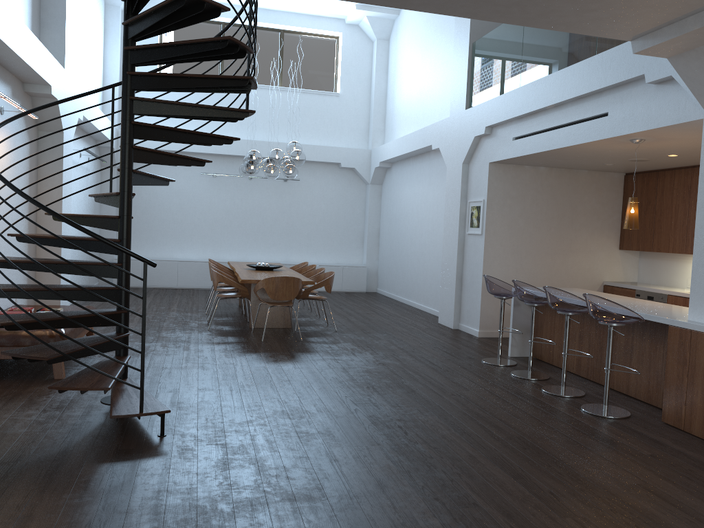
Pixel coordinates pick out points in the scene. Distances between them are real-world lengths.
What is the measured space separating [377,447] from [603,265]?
20.9ft

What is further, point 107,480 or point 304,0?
point 304,0

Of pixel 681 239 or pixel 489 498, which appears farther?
pixel 681 239

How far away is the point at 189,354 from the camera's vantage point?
266 inches

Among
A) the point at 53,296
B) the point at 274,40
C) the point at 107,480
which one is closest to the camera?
the point at 107,480

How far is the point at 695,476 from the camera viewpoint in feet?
12.7

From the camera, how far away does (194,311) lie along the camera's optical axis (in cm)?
1006

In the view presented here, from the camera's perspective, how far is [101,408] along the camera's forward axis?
471 cm

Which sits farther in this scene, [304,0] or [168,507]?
[304,0]

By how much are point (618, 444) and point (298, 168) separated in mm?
10870

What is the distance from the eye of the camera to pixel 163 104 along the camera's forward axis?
4.86 meters

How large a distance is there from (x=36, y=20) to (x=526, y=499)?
7.75 m

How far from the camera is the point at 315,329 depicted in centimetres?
879

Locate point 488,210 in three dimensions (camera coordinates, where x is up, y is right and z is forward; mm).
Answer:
(770, 1947, 8697)

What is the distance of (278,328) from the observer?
875 centimetres

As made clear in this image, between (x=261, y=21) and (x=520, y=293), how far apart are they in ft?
33.3

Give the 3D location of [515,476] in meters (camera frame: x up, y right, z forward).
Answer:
(-1.30, 1.00, 3.74)

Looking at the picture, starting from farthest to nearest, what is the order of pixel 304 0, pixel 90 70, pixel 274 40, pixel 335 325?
pixel 274 40
pixel 304 0
pixel 90 70
pixel 335 325

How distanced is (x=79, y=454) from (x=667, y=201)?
781cm

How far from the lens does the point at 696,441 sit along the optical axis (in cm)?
458

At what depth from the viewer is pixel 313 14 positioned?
14.0 m

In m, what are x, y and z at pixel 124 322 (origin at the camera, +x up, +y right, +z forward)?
(-0.47, -1.81, 4.86)

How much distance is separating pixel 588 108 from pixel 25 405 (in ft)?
19.6
